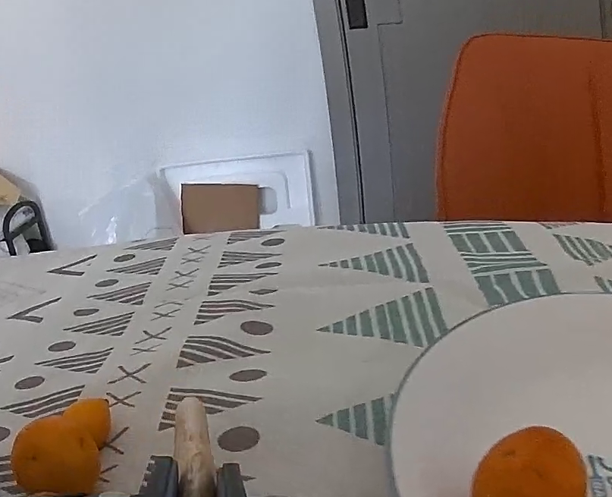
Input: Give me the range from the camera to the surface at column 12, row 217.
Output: 1.631 m
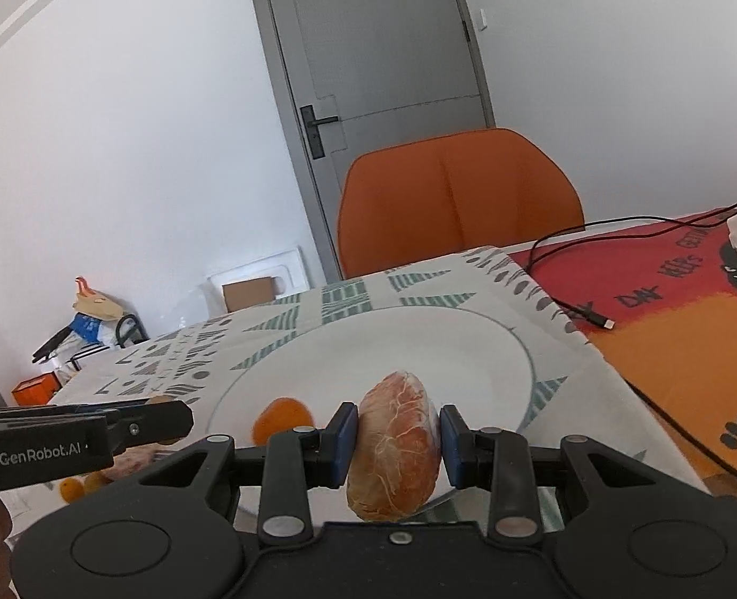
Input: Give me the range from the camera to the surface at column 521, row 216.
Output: 0.721 m
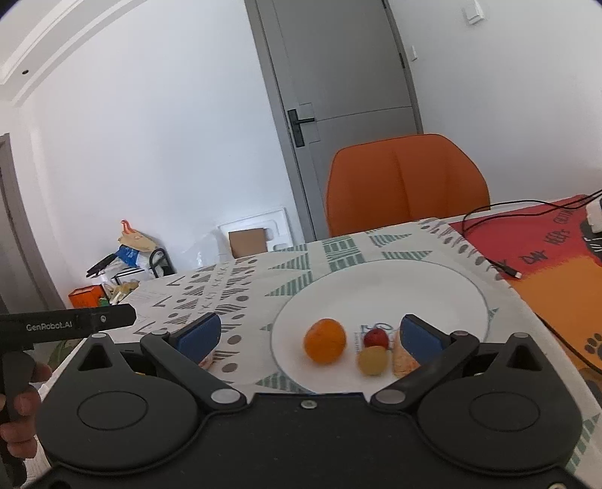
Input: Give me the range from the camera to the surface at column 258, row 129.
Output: 1.567 m
